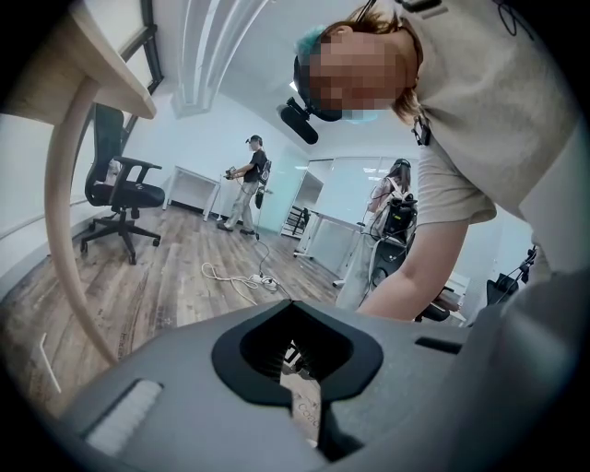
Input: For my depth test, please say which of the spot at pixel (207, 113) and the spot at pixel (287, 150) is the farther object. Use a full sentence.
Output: Of the spot at pixel (207, 113) and the spot at pixel (287, 150), the one sitting further away is the spot at pixel (287, 150).
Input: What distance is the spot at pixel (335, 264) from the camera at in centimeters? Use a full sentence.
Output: In camera coordinates, the spot at pixel (335, 264) has a depth of 241 centimetres.
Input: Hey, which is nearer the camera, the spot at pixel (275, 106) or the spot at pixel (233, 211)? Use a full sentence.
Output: Looking at the spot at pixel (275, 106) and the spot at pixel (233, 211), what sits nearer the lens is the spot at pixel (233, 211).
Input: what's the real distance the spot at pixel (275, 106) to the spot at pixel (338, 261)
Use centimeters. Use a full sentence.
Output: The Euclidean distance from the spot at pixel (275, 106) to the spot at pixel (338, 261) measures 384 centimetres.
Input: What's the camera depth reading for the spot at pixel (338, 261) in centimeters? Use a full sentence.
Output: The picture puts the spot at pixel (338, 261) at a depth of 237 centimetres.
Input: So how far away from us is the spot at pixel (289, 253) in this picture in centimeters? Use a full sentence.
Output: The camera sees the spot at pixel (289, 253) at a depth of 255 centimetres.
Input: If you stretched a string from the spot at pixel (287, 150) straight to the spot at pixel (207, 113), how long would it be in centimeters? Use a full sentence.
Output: Taking depth into account, the spot at pixel (287, 150) and the spot at pixel (207, 113) are 204 centimetres apart.
